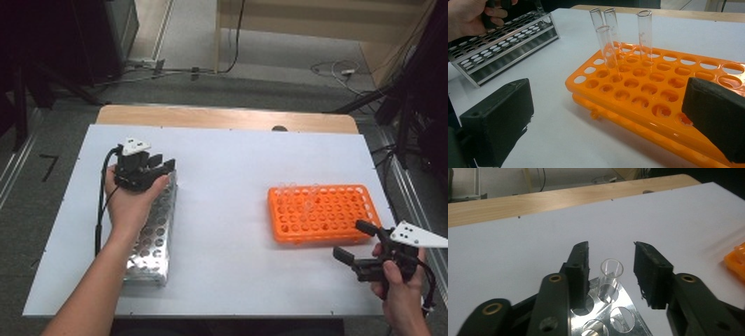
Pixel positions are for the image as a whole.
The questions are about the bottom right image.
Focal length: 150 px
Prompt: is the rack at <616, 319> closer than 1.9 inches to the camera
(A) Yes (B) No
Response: B

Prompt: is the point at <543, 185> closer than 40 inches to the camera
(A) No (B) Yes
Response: A

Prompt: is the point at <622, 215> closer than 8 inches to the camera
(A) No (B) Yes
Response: A

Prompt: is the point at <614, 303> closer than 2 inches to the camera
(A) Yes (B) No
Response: B

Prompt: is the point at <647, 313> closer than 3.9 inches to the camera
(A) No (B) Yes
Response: A

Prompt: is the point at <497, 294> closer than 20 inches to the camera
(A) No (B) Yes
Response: B

